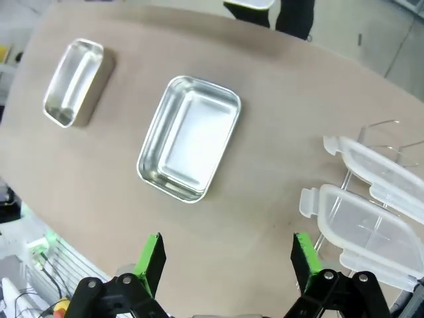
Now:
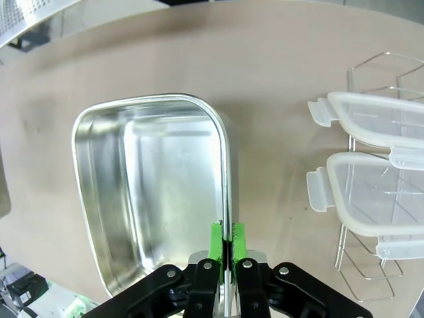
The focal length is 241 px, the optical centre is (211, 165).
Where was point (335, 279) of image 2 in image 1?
[291, 295]
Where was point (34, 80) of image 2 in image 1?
[99, 28]
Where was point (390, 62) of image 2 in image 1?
[399, 133]
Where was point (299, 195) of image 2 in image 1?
[288, 210]
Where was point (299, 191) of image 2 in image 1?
[289, 207]
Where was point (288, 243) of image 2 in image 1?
[264, 247]
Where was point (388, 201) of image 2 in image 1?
[358, 243]
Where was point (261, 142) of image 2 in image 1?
[274, 155]
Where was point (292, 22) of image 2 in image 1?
[333, 73]
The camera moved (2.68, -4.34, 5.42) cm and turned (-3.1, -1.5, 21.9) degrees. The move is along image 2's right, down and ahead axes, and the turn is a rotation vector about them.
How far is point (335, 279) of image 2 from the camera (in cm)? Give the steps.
Match in image 1: (291, 295)
Lens distortion: too large to triangulate
Estimated depth ≈ 32.9 cm
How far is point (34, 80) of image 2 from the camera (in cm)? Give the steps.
Match in image 1: (99, 28)
Lens distortion: too large to triangulate
Estimated depth ≈ 40.9 cm
